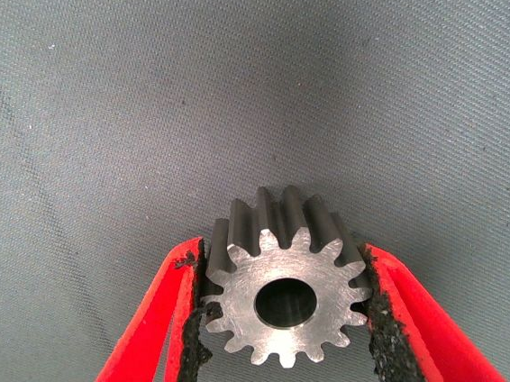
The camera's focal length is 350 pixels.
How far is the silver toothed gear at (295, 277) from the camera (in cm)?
8.0
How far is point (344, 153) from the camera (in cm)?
9.9
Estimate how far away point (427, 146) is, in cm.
9.8
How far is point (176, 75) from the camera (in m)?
0.091
